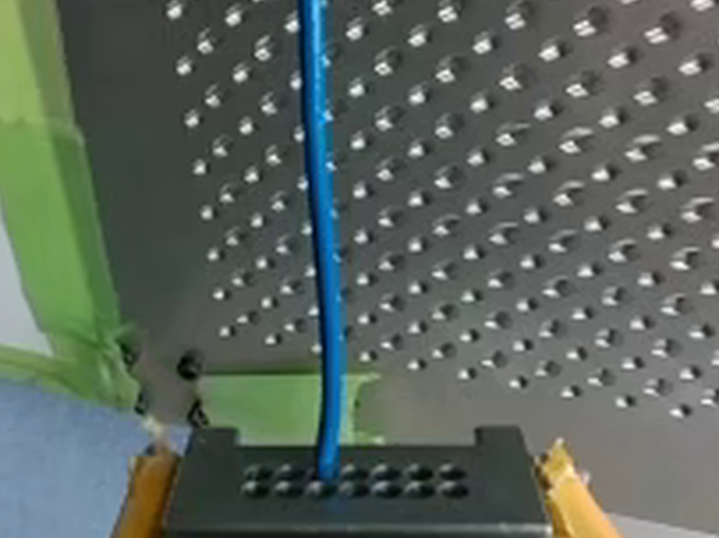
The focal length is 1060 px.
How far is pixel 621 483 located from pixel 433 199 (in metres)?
0.15

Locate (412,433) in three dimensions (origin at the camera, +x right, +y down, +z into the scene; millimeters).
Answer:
(23, 70, 448)

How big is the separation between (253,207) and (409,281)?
0.06 m

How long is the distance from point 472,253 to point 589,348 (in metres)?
0.06

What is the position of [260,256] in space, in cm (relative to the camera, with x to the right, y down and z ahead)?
(-3.8, -0.5, 40.6)

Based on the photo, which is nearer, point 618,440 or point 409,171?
point 409,171

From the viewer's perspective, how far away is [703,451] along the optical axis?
1.343 ft

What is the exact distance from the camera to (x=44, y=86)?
383 mm

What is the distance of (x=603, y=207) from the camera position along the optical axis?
353 mm

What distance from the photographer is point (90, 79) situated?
376 millimetres

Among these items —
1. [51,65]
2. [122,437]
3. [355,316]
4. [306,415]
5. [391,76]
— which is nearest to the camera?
[391,76]

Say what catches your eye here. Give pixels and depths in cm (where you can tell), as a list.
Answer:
- dark connector block [355,504]: 11.6 cm
- thin blue cable [320,157]

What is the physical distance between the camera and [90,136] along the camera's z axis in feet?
1.29

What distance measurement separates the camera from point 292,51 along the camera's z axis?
1.139ft

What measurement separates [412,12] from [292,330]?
0.489ft

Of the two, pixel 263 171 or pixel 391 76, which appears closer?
pixel 391 76

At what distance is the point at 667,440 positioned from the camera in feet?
1.35

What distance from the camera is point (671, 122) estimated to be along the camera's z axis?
1.079ft
